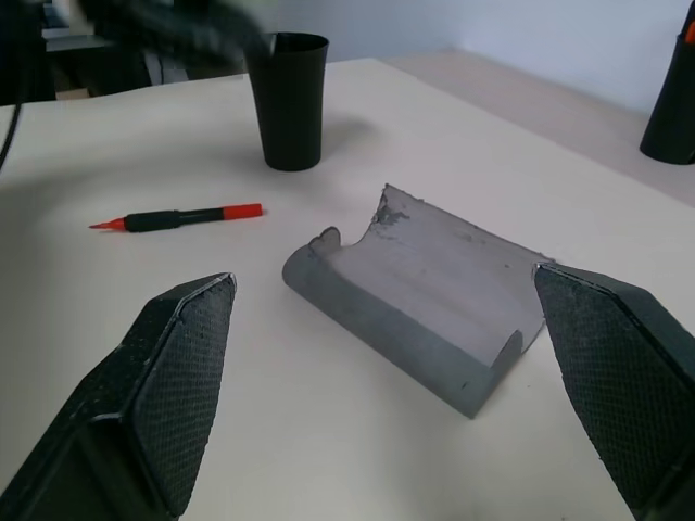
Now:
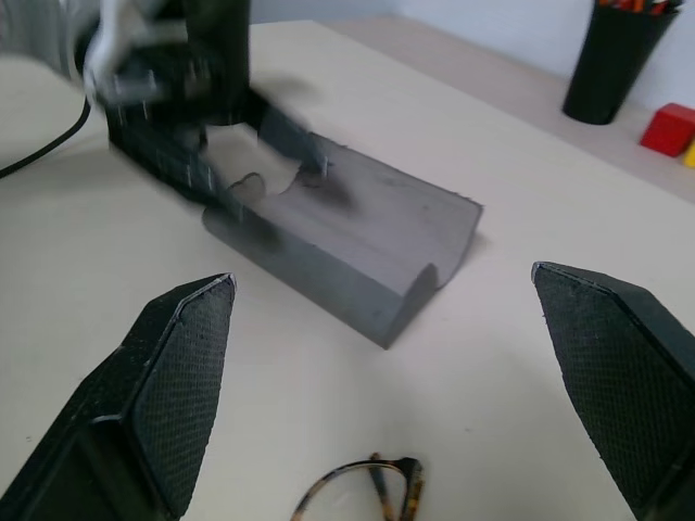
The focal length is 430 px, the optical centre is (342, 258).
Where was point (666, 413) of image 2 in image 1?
on the gripper
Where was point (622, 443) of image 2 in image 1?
on the gripper
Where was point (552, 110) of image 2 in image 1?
[631, 150]
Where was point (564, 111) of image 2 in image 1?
[643, 151]
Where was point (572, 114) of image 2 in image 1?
[653, 154]
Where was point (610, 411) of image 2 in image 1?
on the gripper
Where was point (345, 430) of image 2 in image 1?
[434, 508]
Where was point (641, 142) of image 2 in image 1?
out of view
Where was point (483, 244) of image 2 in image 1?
hidden
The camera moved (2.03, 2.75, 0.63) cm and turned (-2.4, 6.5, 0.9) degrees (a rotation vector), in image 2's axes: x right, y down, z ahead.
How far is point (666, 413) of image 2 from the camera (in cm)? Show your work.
Same point in image 1: it moves with the camera, so can't triangulate
Depth by eye ≈ 6.1 cm
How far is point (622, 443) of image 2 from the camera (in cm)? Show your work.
Same point in image 1: it moves with the camera, so can't triangulate
Depth by eye ≈ 6.9 cm
